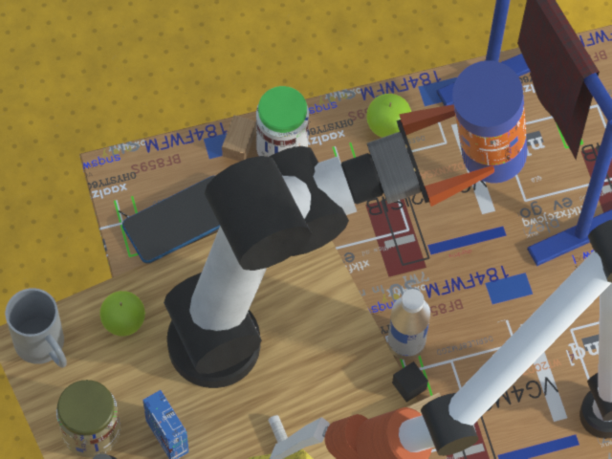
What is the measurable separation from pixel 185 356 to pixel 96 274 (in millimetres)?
1012

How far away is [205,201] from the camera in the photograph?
10.548 ft

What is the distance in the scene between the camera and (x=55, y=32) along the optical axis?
14.044ft

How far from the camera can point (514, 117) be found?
275.5 centimetres

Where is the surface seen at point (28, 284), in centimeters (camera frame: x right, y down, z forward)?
(-51.0, 10.1, 405.9)

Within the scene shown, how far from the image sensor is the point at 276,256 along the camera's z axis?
2.802 metres

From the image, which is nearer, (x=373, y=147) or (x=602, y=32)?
(x=373, y=147)

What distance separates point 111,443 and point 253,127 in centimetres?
52.4

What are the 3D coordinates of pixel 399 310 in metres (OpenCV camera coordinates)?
(0.127, 0.110, 3.015)

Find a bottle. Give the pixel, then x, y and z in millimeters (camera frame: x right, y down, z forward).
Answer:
(408, 325), at (140, 131, 3018)

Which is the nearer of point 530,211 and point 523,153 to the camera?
point 523,153

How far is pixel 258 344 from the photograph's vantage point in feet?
9.992

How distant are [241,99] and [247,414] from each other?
1.245 meters

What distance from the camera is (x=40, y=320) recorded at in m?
3.138

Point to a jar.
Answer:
[281, 120]

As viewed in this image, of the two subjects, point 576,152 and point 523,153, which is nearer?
point 523,153

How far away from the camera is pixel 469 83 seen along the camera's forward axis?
2.765 meters

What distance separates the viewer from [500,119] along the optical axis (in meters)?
2.747

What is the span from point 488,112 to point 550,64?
0.264 m
